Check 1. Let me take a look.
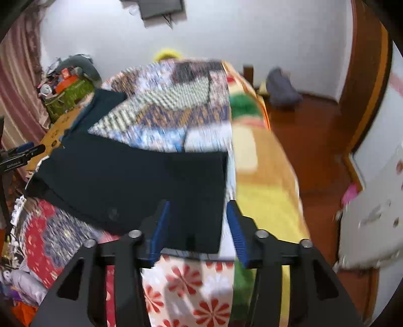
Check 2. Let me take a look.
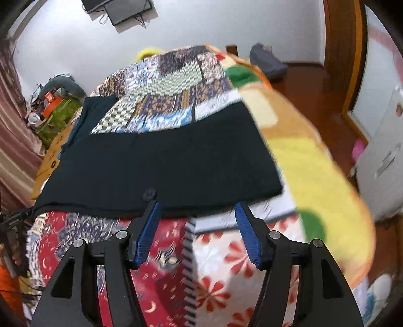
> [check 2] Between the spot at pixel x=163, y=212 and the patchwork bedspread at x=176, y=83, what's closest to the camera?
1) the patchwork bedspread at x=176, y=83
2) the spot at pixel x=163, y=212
2
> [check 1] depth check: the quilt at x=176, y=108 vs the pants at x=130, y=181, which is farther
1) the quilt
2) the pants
1
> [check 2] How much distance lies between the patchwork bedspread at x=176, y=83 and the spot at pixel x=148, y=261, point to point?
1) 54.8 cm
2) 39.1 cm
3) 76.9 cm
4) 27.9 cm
1
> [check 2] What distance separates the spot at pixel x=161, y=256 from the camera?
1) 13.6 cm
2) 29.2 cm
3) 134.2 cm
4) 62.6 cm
1
